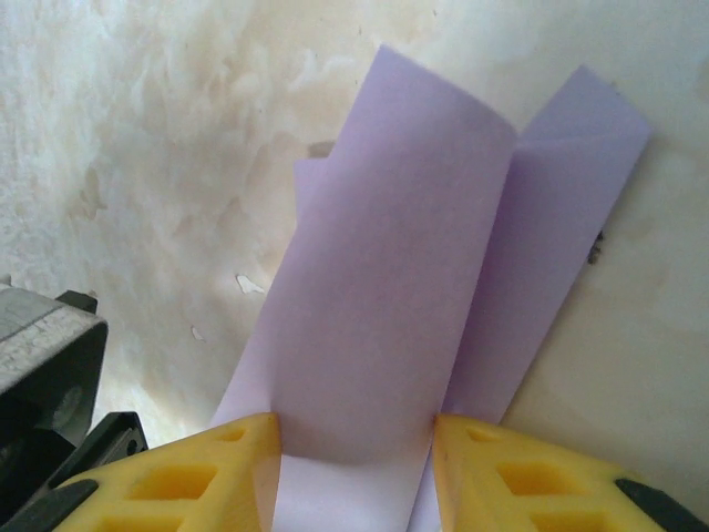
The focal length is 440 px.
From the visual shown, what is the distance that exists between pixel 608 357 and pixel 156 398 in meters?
0.232

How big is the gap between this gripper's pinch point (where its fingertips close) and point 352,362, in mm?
16

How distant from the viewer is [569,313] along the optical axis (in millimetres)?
80

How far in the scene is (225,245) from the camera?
0.160m

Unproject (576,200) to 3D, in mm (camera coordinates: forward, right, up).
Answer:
(75, 38, 12)

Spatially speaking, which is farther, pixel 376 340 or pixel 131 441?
pixel 131 441

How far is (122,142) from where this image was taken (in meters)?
0.209

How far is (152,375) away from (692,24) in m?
0.256

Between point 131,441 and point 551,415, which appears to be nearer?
point 551,415

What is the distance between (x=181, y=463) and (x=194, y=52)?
0.451 ft

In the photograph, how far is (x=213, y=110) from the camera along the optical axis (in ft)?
0.491

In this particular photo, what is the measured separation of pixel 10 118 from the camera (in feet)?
1.179

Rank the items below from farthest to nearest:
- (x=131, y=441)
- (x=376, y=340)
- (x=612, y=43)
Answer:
(x=131, y=441)
(x=376, y=340)
(x=612, y=43)

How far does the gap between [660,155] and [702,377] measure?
0.036 m

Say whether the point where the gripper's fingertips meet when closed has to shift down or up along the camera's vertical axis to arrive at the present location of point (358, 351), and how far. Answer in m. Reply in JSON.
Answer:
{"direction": "up", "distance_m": 0.019}

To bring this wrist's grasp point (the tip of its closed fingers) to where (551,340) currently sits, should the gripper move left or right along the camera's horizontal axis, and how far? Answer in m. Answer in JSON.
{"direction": "right", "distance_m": 0.037}

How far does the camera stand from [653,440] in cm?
7.5

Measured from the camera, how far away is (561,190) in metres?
0.076

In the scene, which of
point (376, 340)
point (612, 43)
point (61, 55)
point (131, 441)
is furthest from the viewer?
point (61, 55)

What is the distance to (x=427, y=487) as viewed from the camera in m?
0.102

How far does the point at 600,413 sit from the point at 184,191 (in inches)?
6.26

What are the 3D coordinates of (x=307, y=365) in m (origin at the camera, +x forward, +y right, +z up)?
(0.093, -0.010, -0.020)

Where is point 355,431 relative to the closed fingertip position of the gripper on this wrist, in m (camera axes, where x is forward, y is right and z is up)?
(0.002, -0.001, 0.000)

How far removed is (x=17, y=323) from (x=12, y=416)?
0.061 feet

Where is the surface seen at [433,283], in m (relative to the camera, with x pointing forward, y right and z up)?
(0.084, 0.015, -0.002)

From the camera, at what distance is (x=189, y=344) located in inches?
7.78

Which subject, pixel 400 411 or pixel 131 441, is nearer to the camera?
pixel 400 411
